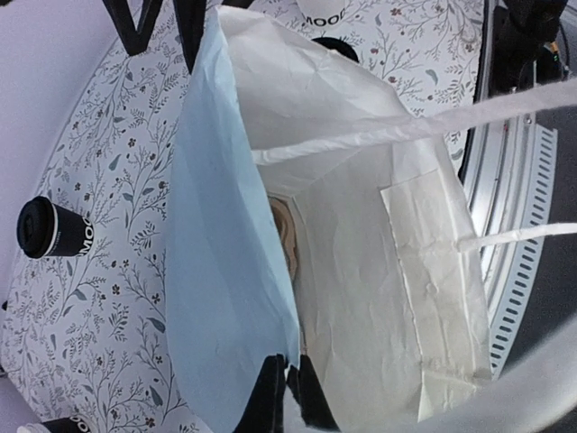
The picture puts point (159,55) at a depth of 48.8 cm.
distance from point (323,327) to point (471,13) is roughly 52.5 cm
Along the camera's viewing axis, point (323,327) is 33.0 cm out.
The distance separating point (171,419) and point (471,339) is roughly 40.4 cm.
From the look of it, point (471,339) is 28.7 cm from the camera.
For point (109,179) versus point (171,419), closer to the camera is point (171,419).
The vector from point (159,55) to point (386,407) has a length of 65.6 cm.
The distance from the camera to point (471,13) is 36.7 cm.
